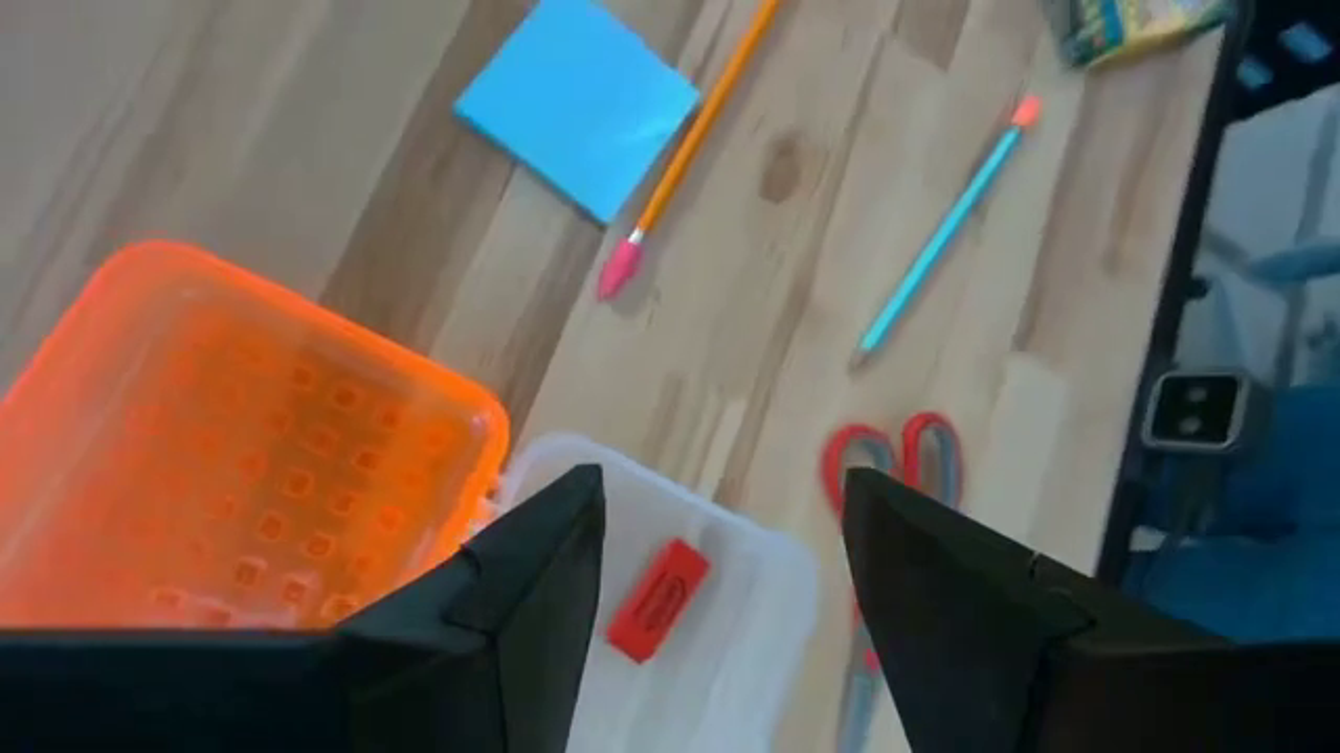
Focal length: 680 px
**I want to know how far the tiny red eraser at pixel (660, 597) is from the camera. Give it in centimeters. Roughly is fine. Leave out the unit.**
28

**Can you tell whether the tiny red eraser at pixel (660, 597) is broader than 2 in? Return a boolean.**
false

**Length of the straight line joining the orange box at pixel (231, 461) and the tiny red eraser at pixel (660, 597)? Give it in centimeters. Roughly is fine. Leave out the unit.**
17

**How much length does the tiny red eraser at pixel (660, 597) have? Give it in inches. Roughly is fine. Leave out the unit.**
2

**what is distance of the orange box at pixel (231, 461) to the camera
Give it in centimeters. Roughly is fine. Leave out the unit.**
24

